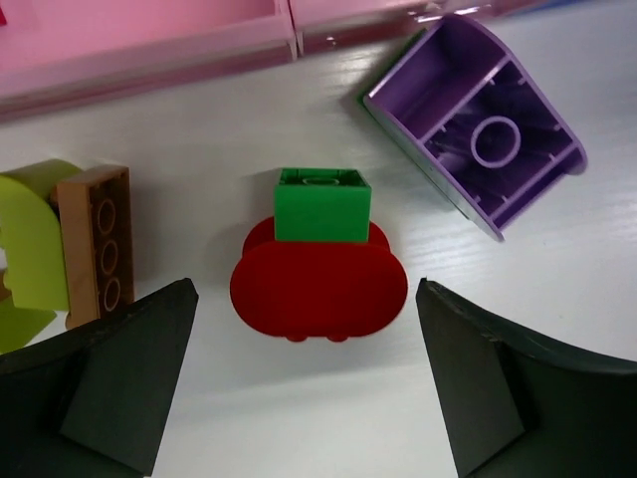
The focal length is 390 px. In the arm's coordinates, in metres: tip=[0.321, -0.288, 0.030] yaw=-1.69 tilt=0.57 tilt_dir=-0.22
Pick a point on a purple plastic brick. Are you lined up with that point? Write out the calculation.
Purple plastic brick: pixel (461, 105)
Where the gripper would land: (304, 287)
Offset right in the picture ≈ 0.041 m
Offset up in the picture ≈ 0.064 m
Picture right, in the arm's axes = (cos(yaw), sin(yaw)) = (cos(-1.69), sin(-1.69)) = (-0.119, -0.993)
Picture up, in the arm's axes = (-sin(yaw), cos(yaw)) = (0.993, -0.119)
Move = offset right × picture right + offset up × picture up = 0.041 × (-0.119, -0.993) + 0.064 × (0.993, -0.119) = (0.059, -0.048) m
Goal = tip + move = (0.321, -0.288) + (0.059, -0.048) = (0.380, -0.336) m
Distance to move = √(0.059² + (-0.048)²) = 0.076 m
Lined up (within 0.02 m)? 0.076 ≥ 0.02, so no
